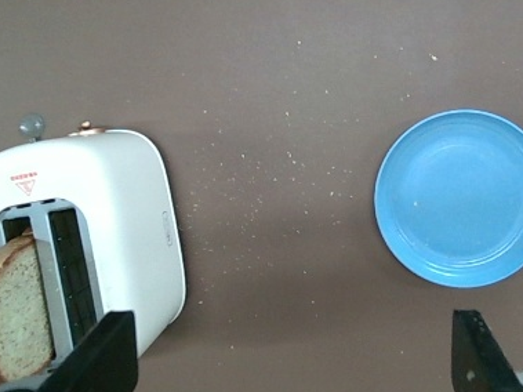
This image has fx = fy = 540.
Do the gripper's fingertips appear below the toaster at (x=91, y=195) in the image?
yes
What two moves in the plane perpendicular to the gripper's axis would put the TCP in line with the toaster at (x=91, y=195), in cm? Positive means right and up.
-19.6, -2.9
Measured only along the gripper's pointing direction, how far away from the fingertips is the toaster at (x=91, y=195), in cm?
29.3
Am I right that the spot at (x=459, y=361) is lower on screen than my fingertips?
yes
